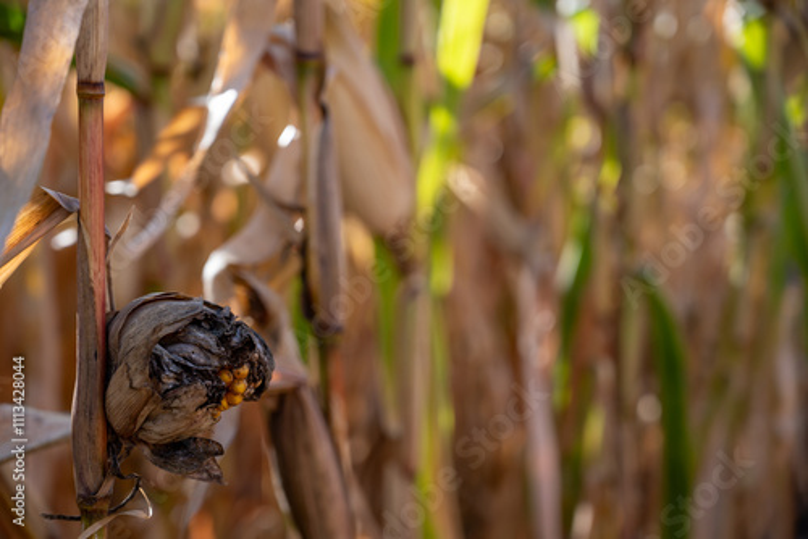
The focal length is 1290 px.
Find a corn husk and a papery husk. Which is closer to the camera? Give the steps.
Corn husk: at (178, 378), depth: about 78.0 cm
Papery husk: at (359, 126), depth: about 115.4 cm
Comparison: 78.0 < 115.4
Closer to the camera: corn husk
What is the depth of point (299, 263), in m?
1.068
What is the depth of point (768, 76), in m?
1.334
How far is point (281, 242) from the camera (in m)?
1.058
